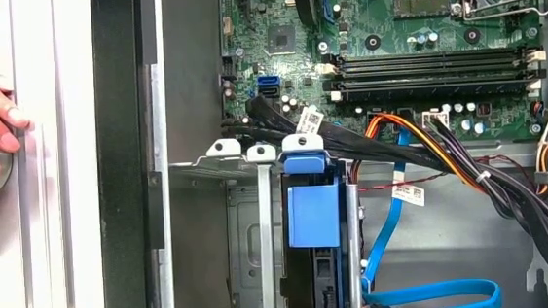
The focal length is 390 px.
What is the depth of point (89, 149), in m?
0.344
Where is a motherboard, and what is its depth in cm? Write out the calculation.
Location: (353, 38)
Edges: (222, 51), (540, 51)
Size in pixels = 540 - 222 = 318 px
Physical size ~ 23.8 cm
Distance from the camera = focal length * physical size / size in pixels = 390 * 23.8 / 318 = 29.2 cm
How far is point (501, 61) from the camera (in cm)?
28.3
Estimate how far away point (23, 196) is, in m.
0.350
